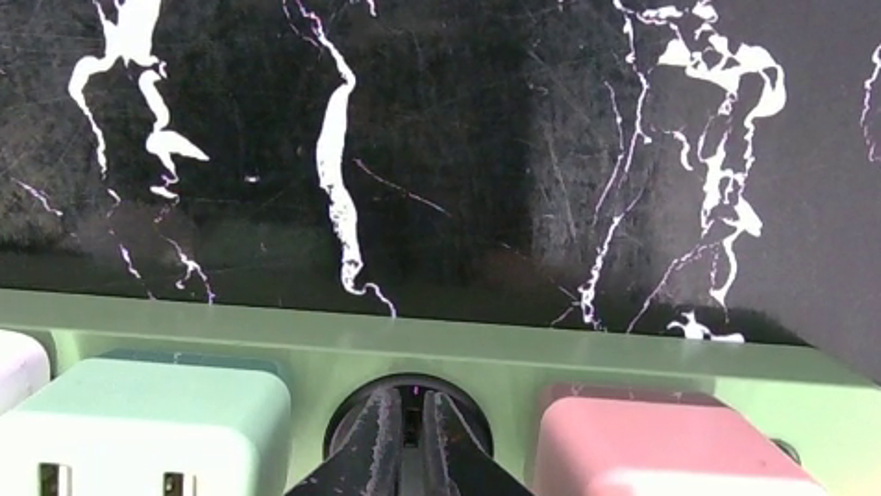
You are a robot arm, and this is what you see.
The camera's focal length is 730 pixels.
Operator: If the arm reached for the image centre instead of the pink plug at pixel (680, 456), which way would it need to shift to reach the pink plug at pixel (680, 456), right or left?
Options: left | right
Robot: right
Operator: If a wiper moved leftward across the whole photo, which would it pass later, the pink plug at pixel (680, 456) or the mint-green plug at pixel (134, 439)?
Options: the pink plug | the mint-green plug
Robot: the mint-green plug
